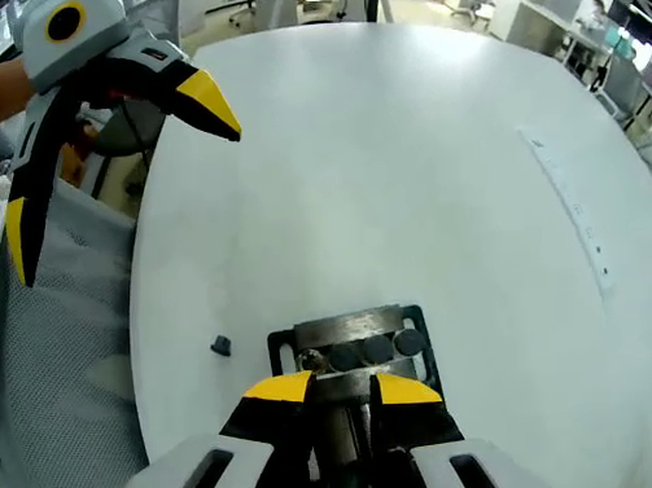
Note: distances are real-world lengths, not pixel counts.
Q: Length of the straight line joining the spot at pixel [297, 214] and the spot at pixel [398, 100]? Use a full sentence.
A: The spot at pixel [297, 214] and the spot at pixel [398, 100] are 24.6 centimetres apart.
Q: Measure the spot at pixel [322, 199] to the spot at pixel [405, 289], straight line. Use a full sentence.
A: The estimated distance from the spot at pixel [405, 289] to the spot at pixel [322, 199] is 12.4 centimetres.
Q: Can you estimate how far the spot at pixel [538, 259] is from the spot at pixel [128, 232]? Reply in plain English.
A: Straight-line distance, the spot at pixel [128, 232] to the spot at pixel [538, 259]: 49.0 centimetres.
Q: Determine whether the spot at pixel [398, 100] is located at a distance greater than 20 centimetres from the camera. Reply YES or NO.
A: YES
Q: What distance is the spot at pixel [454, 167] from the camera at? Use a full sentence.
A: The spot at pixel [454, 167] has a depth from the camera of 30.4 centimetres.
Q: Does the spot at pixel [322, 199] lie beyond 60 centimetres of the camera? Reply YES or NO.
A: NO
